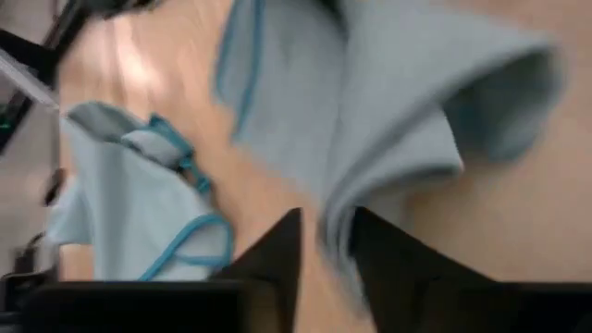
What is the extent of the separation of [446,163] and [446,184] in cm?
5.5

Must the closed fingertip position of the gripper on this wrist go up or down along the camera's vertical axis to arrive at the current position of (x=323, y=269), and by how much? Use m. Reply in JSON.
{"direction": "down", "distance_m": 0.038}

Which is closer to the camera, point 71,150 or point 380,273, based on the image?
point 380,273

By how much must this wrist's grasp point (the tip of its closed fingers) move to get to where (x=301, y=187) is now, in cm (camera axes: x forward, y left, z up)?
(7.9, 0.8, 0.7)

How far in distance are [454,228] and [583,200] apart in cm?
4.6

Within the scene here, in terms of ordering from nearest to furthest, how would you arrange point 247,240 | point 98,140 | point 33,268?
point 247,240 → point 98,140 → point 33,268

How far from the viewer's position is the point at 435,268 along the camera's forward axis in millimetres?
62

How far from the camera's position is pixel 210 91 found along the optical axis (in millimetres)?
266

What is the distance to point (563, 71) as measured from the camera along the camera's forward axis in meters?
0.125

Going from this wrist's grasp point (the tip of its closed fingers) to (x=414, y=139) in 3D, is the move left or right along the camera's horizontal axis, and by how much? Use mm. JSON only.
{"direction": "right", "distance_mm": 27}

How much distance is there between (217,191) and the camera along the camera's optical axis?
0.231 m

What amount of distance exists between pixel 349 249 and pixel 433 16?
0.088m

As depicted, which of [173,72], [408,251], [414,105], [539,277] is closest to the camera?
[408,251]

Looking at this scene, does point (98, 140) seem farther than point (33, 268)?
No

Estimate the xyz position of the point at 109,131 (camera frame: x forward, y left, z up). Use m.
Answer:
(0.256, 0.161, 0.032)

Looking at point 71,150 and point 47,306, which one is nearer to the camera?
point 47,306

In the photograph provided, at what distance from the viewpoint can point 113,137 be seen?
253mm

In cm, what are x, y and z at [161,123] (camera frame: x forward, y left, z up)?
(29.0, 13.2, 4.4)

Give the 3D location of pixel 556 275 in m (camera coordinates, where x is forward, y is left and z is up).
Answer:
(0.113, -0.099, -0.041)

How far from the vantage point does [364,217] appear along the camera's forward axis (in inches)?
3.69

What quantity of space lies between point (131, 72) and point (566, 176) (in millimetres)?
420

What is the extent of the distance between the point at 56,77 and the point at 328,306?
25.53 inches

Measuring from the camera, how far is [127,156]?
0.790 ft

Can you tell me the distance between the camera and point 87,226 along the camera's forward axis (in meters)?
0.259

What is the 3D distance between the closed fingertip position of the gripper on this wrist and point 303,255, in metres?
0.075

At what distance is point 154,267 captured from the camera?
22.6cm

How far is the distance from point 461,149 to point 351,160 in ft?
0.243
